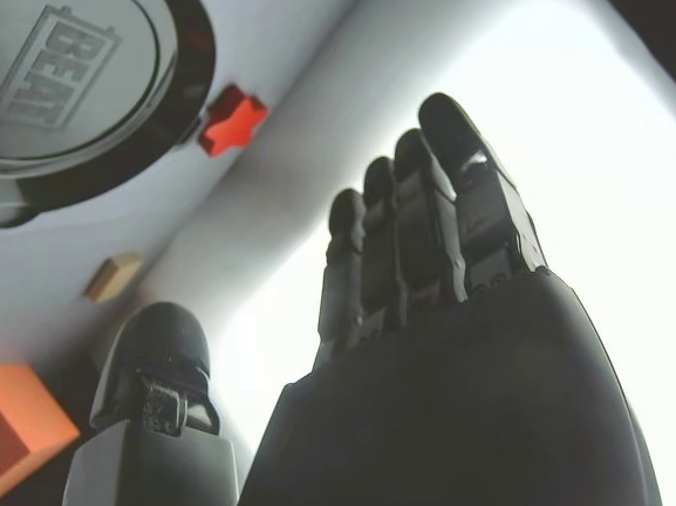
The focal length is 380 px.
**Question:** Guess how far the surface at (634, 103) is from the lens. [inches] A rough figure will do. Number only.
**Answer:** 12

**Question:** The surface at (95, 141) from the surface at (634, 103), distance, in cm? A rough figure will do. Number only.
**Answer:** 40

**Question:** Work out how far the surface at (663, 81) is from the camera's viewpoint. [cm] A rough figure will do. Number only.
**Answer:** 30

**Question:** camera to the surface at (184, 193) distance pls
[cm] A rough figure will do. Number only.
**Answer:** 39

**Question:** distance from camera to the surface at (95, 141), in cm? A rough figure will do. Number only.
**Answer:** 25

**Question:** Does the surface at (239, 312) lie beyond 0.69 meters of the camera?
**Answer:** no

